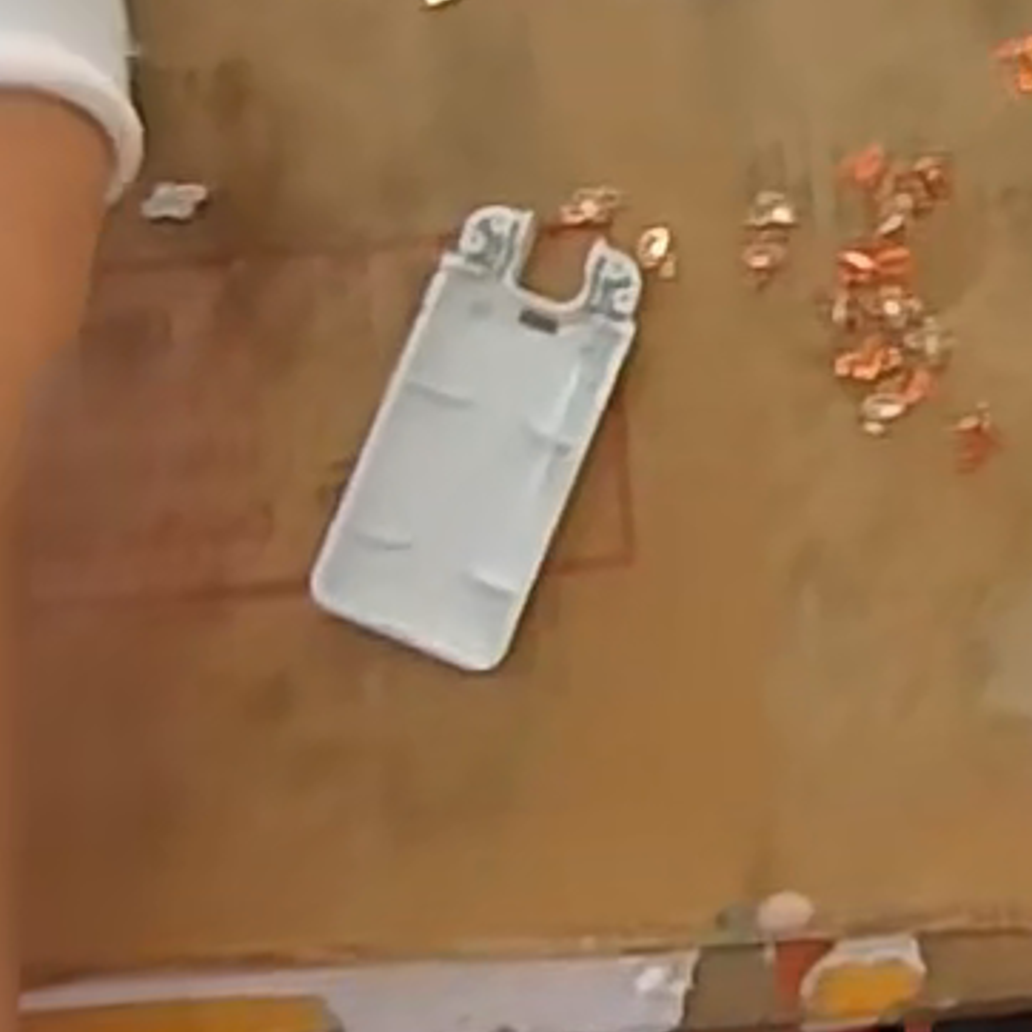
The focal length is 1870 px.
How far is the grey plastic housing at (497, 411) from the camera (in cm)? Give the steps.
Endpoints: (598, 238), (425, 658)
Actual size ≈ 10.1 cm
Size in the image = sqrt((598 - 425)^2 + (658 - 238)^2) = 454 px
Distance = focal length * actual size / size in the image = 1870 * 10.1 / 454 = 41.6 cm
